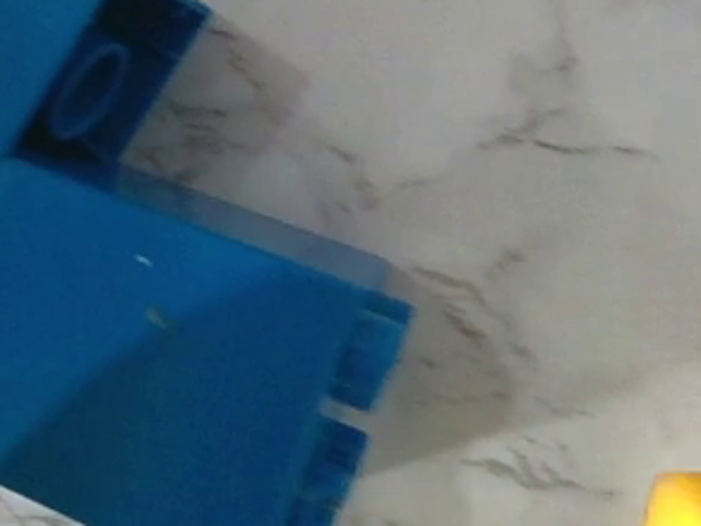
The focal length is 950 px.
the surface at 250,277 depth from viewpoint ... 3.5 in
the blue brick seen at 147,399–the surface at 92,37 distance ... 1.5 in
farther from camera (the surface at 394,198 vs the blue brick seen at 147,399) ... The surface at 394,198
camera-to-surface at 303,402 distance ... 3.6 in
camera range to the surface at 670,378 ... 4.5 in
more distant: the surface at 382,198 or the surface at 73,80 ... The surface at 382,198
